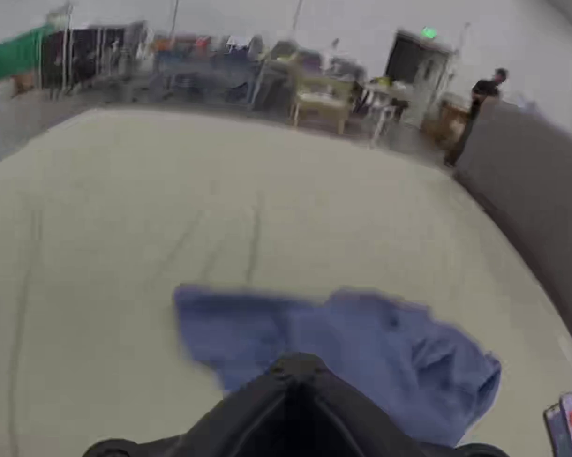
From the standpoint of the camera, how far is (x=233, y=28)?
4.50 m

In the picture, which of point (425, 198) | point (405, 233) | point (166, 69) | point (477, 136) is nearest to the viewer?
point (405, 233)

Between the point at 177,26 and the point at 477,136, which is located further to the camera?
the point at 177,26

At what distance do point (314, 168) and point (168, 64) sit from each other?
312.0 cm

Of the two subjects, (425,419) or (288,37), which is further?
(288,37)

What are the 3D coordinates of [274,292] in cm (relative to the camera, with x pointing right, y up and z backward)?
(-1.8, -10.1, -41.0)

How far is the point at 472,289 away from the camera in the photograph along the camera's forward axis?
0.51 meters

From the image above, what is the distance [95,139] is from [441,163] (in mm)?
4116

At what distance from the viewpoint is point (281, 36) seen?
4.61 metres

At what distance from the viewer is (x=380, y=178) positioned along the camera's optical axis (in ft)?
2.90

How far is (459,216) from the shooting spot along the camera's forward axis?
0.80m

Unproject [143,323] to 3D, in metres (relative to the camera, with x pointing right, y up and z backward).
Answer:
(-0.198, -0.129, -0.319)

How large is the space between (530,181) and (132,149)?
143.2 cm

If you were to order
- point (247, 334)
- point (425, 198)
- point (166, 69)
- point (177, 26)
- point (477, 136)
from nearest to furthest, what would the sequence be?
point (247, 334)
point (425, 198)
point (477, 136)
point (166, 69)
point (177, 26)

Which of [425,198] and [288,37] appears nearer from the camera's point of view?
[425,198]

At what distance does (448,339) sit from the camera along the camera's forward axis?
0.36 m

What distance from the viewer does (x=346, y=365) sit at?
0.31m

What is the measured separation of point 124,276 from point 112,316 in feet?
0.25

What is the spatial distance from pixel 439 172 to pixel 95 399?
1449mm

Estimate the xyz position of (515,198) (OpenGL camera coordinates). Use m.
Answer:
(0.939, 0.138, -0.823)

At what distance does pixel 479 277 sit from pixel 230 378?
614 mm

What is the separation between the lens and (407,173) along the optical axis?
3.287 ft

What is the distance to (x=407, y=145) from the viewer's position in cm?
378.2
